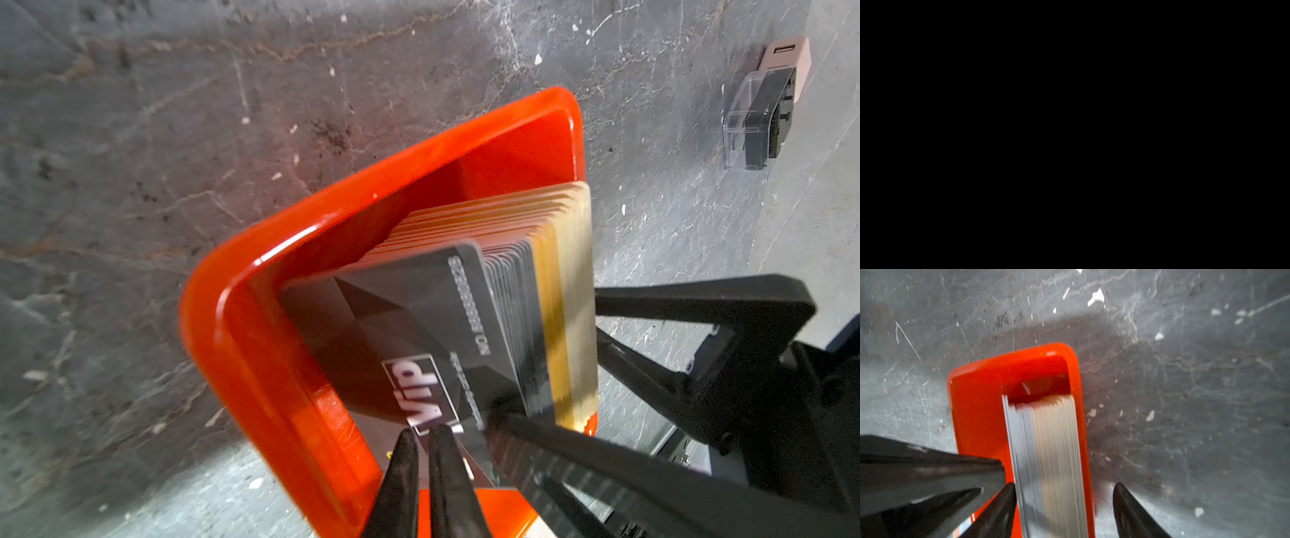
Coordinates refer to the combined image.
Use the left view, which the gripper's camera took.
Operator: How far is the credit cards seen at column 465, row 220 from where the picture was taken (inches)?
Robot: 3.8
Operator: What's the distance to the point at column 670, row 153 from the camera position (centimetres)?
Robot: 22.6
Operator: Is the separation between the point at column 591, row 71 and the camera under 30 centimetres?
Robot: yep
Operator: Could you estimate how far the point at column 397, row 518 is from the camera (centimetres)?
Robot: 6.8
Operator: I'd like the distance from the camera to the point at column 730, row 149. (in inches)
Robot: 11.4
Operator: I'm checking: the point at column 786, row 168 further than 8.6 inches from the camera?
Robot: yep
